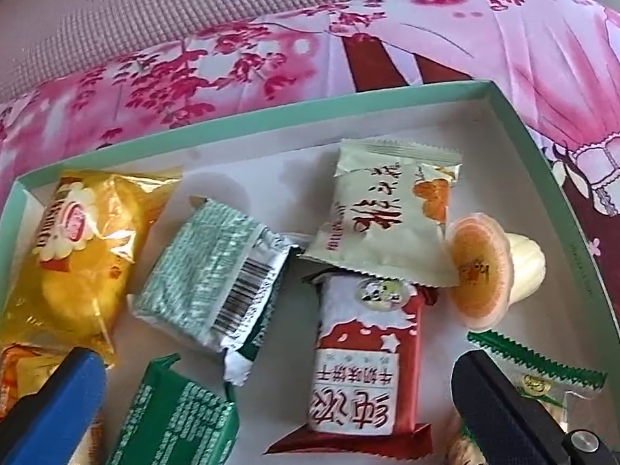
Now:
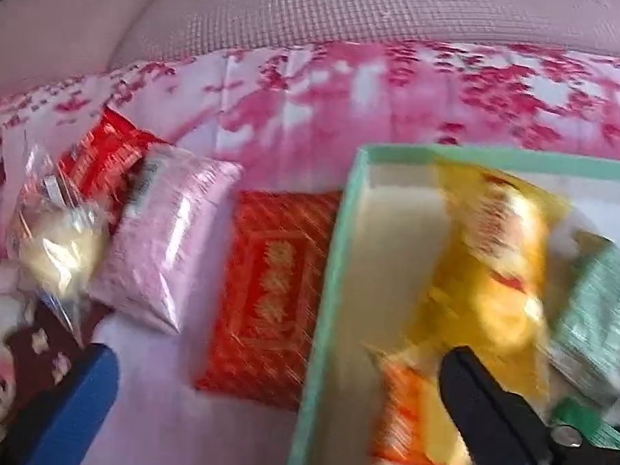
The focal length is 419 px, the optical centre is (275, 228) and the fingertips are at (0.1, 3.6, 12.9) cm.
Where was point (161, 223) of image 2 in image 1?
out of view
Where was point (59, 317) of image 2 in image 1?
out of view
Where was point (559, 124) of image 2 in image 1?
[216, 95]
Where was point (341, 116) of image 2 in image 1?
[34, 152]
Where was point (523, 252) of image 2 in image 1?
[81, 236]
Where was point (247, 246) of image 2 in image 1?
out of view
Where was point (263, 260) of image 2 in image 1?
out of view
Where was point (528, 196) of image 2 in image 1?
[97, 184]
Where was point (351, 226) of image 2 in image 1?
[7, 245]
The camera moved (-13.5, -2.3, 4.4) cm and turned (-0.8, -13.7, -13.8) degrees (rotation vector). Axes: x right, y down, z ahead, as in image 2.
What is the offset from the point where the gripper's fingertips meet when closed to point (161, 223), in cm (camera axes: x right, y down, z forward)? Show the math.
Match in image 1: out of view, so can't triangulate
Depth by eye: about 21.3 cm
Right of the camera = (x - centre x) * depth / focal length = (161 - 275) * 21.3 / 419 = -5.8 cm
Down from the camera = (y - centre y) * depth / focal length = (223 - 228) * 21.3 / 419 = -0.3 cm
Offset = (right, down, depth) - fingertips = (-5.8, -0.3, 21.3) - (0.1, 3.6, 12.9) = (-5.9, -3.9, 8.4) cm
Between the fingers? no
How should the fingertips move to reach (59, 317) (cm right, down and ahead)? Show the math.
Match in image 1: out of view, so can't triangulate
Depth by eye: about 21.9 cm
Right of the camera: about -12.7 cm
Down from the camera: about 5.2 cm
Offset = (right, down, depth) - fingertips = (-12.7, 5.2, 21.9) - (0.1, 3.6, 12.9) = (-12.8, 1.6, 9.0) cm
Between the fingers? no
